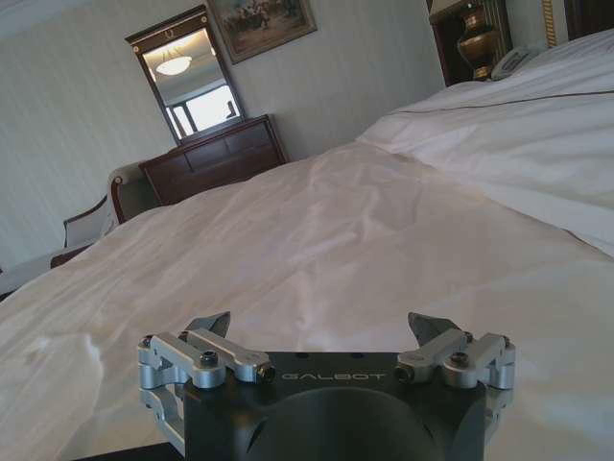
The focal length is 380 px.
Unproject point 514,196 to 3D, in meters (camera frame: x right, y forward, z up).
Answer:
(0.238, 0.420, 0.042)

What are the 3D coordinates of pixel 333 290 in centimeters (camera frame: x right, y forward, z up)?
(3.3, 40.5, -6.1)

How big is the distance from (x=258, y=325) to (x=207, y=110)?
330.3 cm

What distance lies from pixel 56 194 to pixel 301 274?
396.1 centimetres

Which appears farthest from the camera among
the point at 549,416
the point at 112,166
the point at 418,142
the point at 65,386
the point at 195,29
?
the point at 112,166

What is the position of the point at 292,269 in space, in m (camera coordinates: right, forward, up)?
(-0.015, 0.543, -0.051)

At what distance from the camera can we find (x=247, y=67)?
3281mm

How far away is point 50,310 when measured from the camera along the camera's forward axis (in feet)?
2.462

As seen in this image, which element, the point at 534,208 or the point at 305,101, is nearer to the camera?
the point at 534,208

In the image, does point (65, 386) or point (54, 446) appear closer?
point (54, 446)

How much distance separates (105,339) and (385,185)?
53.9 cm

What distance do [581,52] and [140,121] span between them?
3.297m

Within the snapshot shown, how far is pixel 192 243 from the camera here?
85.4cm

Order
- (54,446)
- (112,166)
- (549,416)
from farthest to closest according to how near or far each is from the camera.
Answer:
(112,166) > (54,446) > (549,416)

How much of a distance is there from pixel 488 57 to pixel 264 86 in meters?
1.889

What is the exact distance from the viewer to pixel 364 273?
0.408 metres

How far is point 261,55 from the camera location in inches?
127.95

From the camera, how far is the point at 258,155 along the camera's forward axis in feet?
10.036

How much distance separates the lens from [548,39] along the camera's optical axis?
6.001 ft

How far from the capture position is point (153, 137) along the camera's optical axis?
3.459m

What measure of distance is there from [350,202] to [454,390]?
23.66 inches

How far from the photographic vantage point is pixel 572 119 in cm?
39.7

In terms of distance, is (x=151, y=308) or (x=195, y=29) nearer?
(x=151, y=308)
